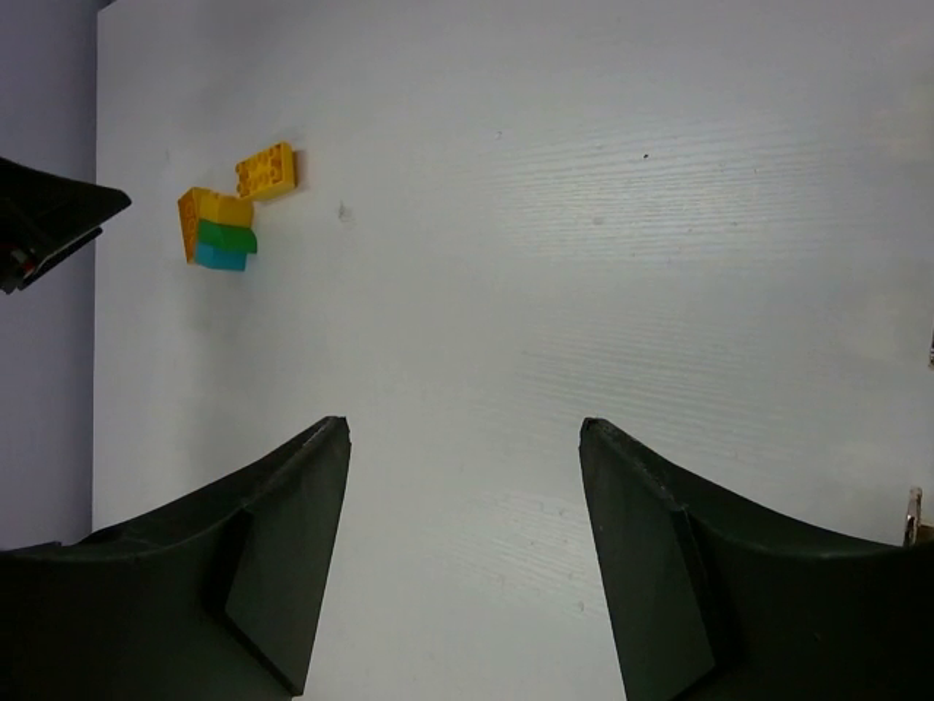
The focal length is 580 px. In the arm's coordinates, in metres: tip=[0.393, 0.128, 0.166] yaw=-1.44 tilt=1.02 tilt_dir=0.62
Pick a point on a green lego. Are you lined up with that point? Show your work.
Green lego: pixel (235, 240)
Going straight down, the gripper lands at: (671, 390)
Gap right in the image ≈ -0.353 m
Gap up in the image ≈ 0.111 m
Image right, in the arm's axes = (cos(yaw), sin(yaw)) = (cos(-1.44), sin(-1.44)) = (0.130, -0.991)
Image up, in the arm's axes = (-sin(yaw), cos(yaw)) = (0.991, 0.130)
Move = gap right × image right + gap up × image up = -0.353 × (0.130, -0.991) + 0.111 × (0.991, 0.130) = (0.064, 0.364) m
Target = tip + move = (0.393, 0.128) + (0.064, 0.364) = (0.457, 0.492) m
Distance to move = √(0.064² + 0.364²) = 0.370 m
Lined up (within 0.02 m)? 0.370 ≥ 0.02, so no
